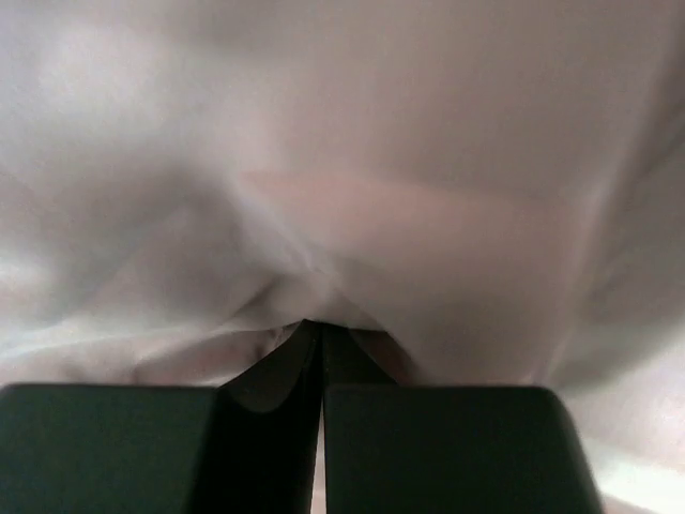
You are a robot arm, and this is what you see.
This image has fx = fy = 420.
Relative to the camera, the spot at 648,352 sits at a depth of 4.3 inches.
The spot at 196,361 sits 5.5 inches from the camera.
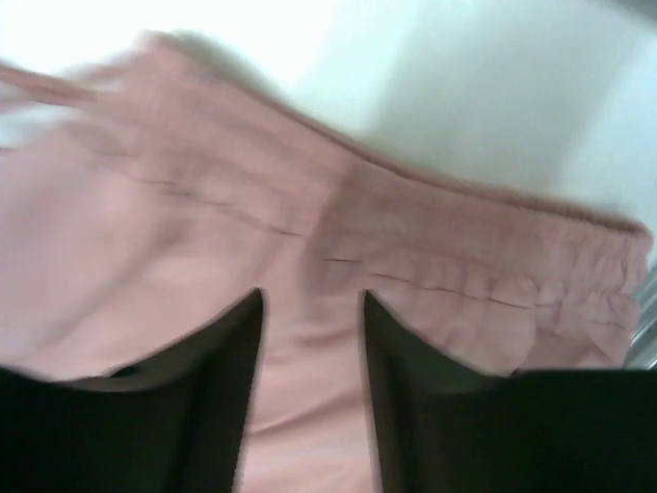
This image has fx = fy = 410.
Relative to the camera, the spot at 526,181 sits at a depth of 7.5 inches.
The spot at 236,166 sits 6.5 inches from the camera.
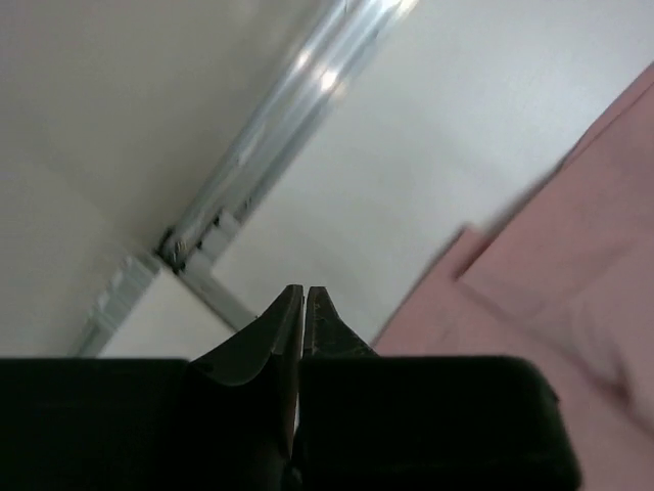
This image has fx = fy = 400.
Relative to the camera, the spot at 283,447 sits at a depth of 3.3 inches.
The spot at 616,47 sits 10.1 inches from the camera.
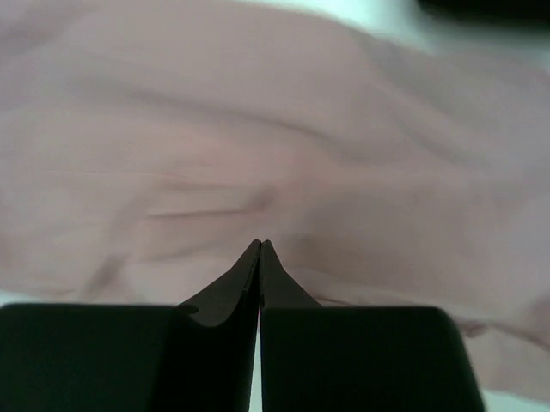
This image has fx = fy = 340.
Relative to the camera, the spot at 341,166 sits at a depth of 9.6 inches.
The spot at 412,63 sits 8.7 inches from the camera.
